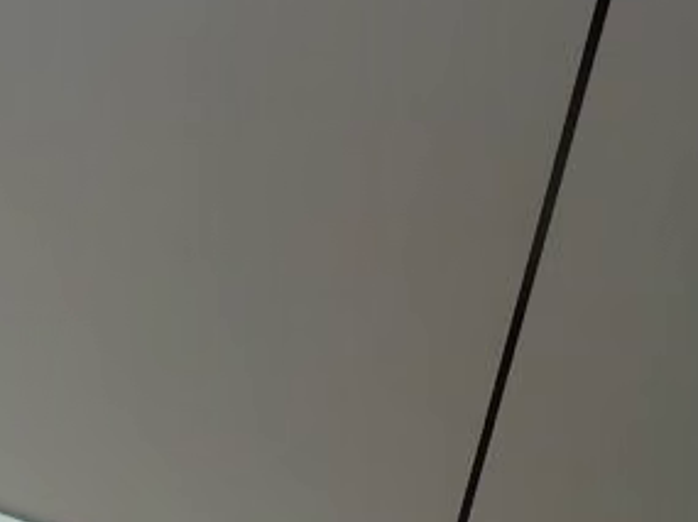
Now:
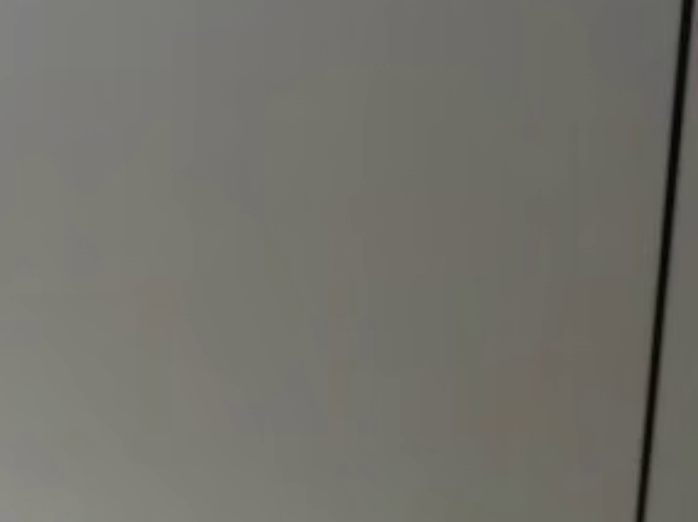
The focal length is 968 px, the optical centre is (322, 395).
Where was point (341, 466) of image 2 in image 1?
[155, 382]
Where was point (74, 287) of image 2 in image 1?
out of view
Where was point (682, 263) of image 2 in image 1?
[560, 206]
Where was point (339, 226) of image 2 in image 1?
[185, 113]
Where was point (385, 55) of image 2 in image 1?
out of view
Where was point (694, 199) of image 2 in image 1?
[585, 141]
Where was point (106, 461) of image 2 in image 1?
out of view
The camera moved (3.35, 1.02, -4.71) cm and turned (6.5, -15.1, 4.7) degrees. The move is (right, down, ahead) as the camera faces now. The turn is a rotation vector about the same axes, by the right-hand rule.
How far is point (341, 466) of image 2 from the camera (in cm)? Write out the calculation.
Same point in image 1: (155, 382)
Lens distortion: small
Corrected for the turn = (155, 382) rotated by (-6.5, 15.1, -4.7) degrees = (416, 495)
Disparity in x = 416 - 341 = 75 px
Pixels from centre = 416 - 322 = 94 px
Depth = (focal length * move right - pixels from centre * move ahead) / disparity = (968 * 3.35 - 94 * (-4.71)) / 75 = (3242.8 - (-442.74)) / 75 = 3685.54 / 75 = 49.1 cm
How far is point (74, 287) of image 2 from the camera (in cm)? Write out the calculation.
Same point in image 1: out of view, so can't triangulate
Depth ≈ 53.7 cm
